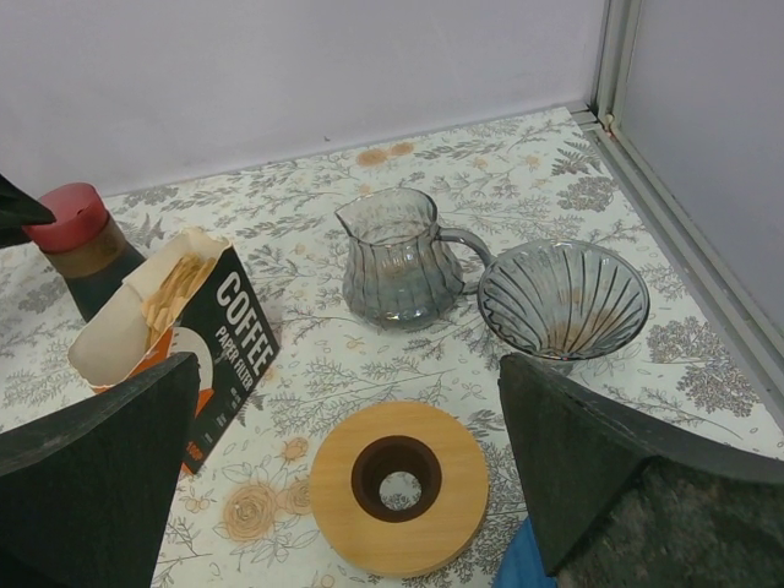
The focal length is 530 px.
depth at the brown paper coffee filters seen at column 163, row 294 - 0.40 m
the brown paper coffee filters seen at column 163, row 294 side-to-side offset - 0.14 m left
